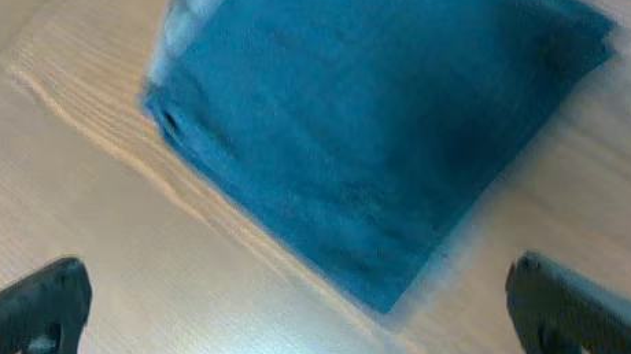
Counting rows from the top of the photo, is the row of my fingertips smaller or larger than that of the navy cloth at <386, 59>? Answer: larger
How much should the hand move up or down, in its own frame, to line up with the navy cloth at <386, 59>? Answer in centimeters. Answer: down 3.5
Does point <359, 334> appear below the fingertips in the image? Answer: yes
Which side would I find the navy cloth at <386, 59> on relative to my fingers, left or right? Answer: right
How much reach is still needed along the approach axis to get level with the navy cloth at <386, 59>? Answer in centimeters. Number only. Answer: 25.6
